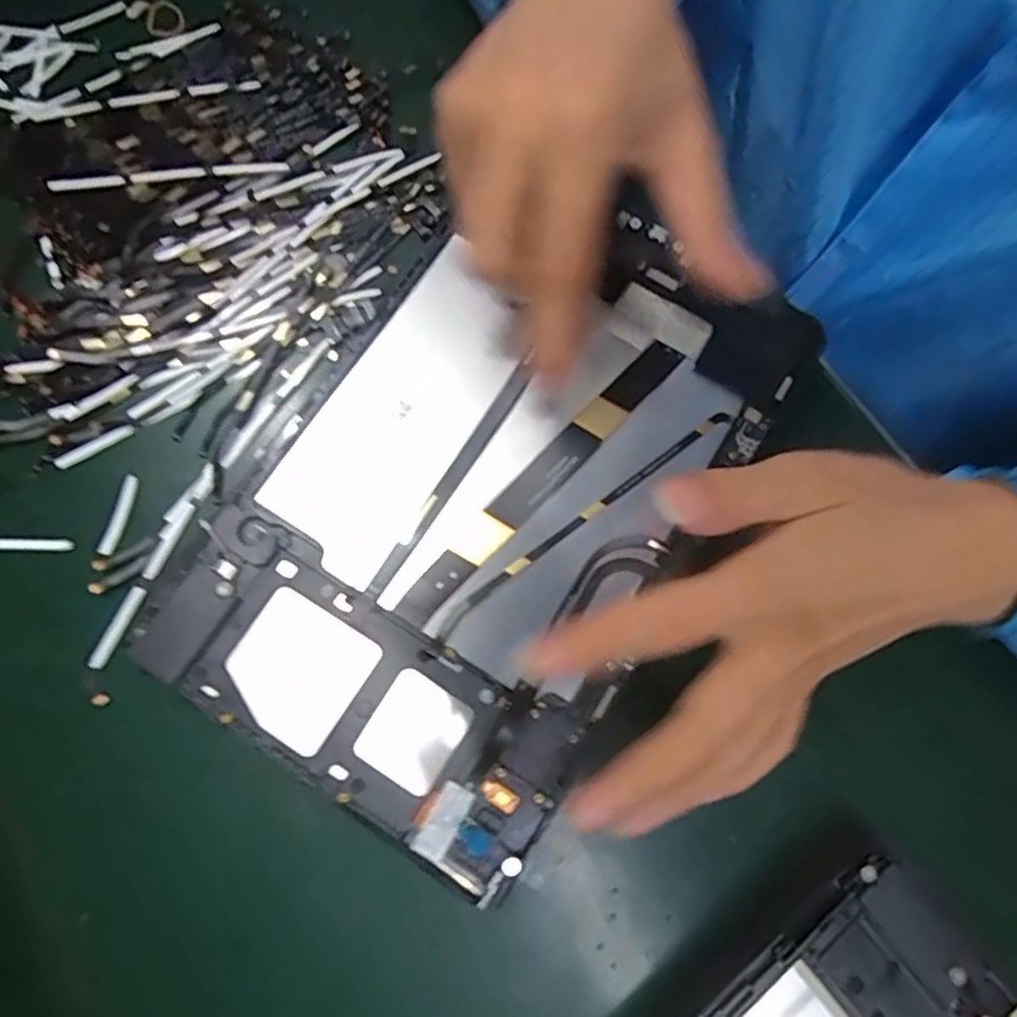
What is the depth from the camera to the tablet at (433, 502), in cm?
24.5
